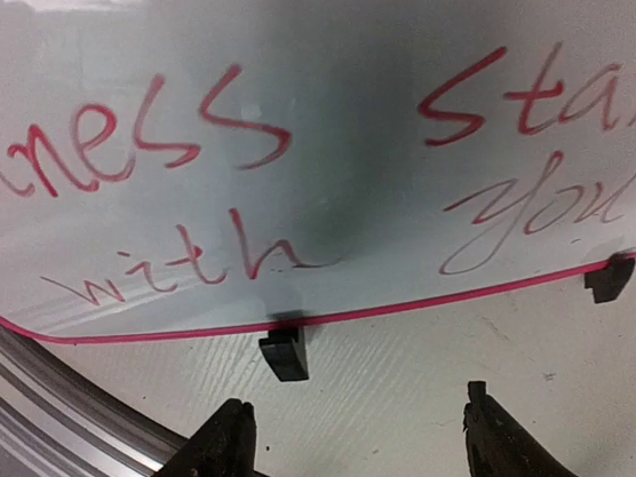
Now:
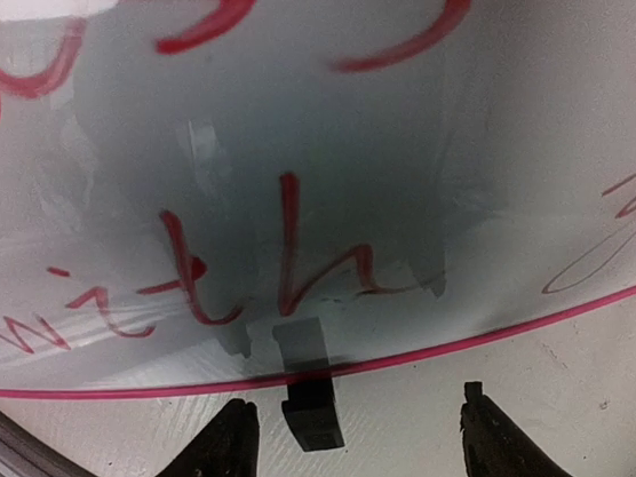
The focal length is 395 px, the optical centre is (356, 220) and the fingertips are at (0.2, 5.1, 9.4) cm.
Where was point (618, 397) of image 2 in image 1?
[564, 371]
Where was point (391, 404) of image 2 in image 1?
[353, 351]
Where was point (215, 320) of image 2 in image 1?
[211, 281]
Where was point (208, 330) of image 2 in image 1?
[209, 287]
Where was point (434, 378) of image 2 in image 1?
[387, 334]
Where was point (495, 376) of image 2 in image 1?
[441, 340]
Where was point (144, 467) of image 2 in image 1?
[170, 400]
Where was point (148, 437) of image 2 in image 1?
[174, 375]
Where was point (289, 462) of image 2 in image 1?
[271, 390]
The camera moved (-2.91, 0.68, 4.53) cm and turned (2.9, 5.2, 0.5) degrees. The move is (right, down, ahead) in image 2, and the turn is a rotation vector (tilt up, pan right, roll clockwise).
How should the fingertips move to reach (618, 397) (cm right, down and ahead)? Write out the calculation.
Match in image 1: (564, 371)
Lens distortion: too large to triangulate
Depth by eye ≈ 15.5 cm
Right of the camera ≈ 13.2 cm
Down from the camera ≈ 9.0 cm
Offset = (right, down, depth) - fingertips = (13.2, 9.0, 15.5) - (0.2, 5.1, 9.4) = (13.0, 3.9, 6.1) cm
Between the fingers? no
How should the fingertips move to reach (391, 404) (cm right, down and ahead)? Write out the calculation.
Match in image 1: (353, 351)
Lens distortion: large, but it mostly cancels out here
Corrected for the turn = (353, 351) rotated by (-2.9, -5.2, -0.5) degrees = (318, 374)
Disparity in x = 318 - 391 = -73 px
Pixels from centre = 318 - 356 = -38 px
Depth = (focal length · move right - pixels from centre · move ahead) / disparity = (395 · (-2.91) - (-38) · 4.53) / (-73) = (-1149.45 - (-172.14)) / (-73) = -977.31 / (-73) = 13.4 cm
Right of the camera ≈ 1.3 cm
Down from the camera ≈ 6.8 cm
Offset = (right, down, depth) - fingertips = (1.3, 6.8, 13.4) - (0.2, 5.1, 9.4) = (1.1, 1.7, 4.0) cm
Between the fingers? no
